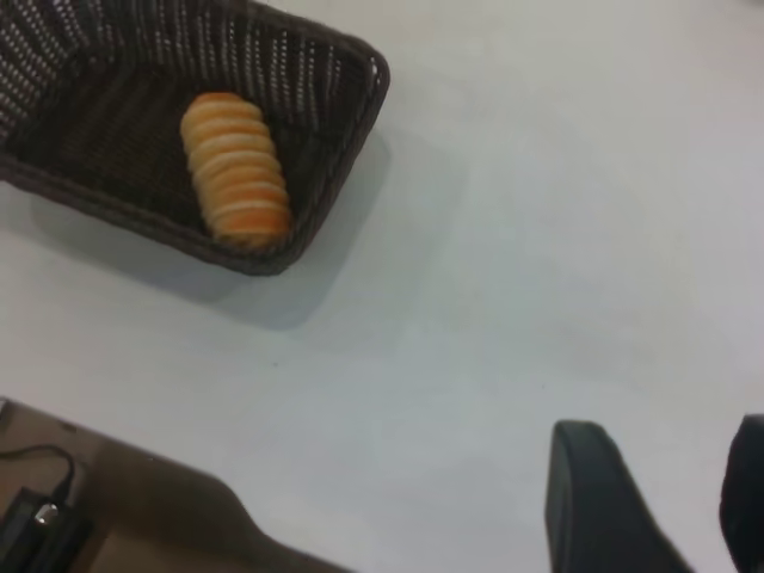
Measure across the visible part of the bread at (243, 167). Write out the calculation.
True size ≈ 6.3 cm
Edge pixels: (192, 183), (278, 157)
Apparent size = √((278 − 192)² + (183 − 157)²) = 90 px
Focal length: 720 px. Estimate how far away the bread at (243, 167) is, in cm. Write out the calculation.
Distance from the camera = focal length × true size / apparent size = 720 × 6.3 / 90 = 50.4 cm
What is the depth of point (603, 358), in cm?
52.4
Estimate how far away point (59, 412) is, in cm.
49.3
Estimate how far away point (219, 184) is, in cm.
49.8
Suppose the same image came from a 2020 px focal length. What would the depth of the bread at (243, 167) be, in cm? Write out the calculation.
Distance from the camera = focal length × true size / apparent size = 2020 × 6.3 / 90 = 141.4 cm
